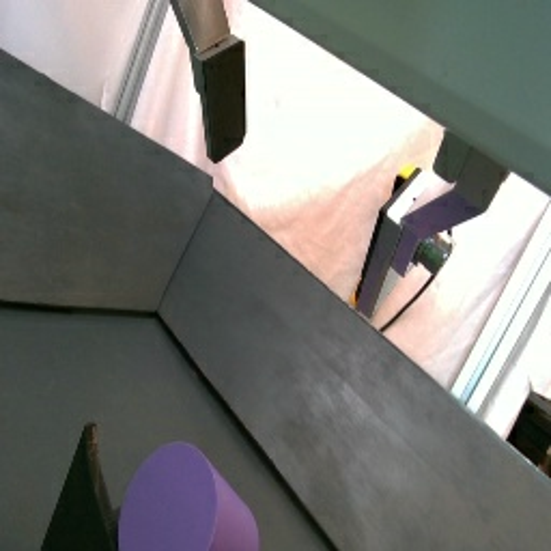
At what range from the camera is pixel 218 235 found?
564 millimetres

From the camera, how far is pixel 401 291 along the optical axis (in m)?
0.54

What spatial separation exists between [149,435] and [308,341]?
0.22 m

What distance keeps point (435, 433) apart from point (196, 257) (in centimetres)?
37.9

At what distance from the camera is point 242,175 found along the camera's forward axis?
0.68 meters

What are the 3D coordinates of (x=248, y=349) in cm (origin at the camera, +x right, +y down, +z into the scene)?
(-2.7, 7.1, 44.8)

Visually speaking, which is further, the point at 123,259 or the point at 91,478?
the point at 123,259

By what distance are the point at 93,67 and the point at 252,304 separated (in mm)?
730

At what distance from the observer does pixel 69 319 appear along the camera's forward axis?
37.6cm

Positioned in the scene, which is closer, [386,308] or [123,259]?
[123,259]

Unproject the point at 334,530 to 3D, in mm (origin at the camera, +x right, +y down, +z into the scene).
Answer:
(66, 191, 338)

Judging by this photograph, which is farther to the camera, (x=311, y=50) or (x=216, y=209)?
(x=311, y=50)

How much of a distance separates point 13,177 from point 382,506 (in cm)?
46.2

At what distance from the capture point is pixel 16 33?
747 millimetres

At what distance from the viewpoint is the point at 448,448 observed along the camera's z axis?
1.241 feet

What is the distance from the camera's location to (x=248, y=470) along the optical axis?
35.9 cm

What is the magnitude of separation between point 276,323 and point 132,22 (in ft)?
2.62

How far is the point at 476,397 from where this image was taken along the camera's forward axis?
0.45 m

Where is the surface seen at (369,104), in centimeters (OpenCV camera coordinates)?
(17.3, -22.5, 57.8)

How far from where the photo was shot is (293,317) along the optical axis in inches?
18.67

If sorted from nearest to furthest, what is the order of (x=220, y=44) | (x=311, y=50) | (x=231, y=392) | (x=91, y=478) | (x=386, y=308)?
(x=220, y=44)
(x=91, y=478)
(x=231, y=392)
(x=386, y=308)
(x=311, y=50)

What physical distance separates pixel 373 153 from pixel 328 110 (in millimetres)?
111

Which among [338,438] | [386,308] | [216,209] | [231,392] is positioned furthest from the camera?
[216,209]
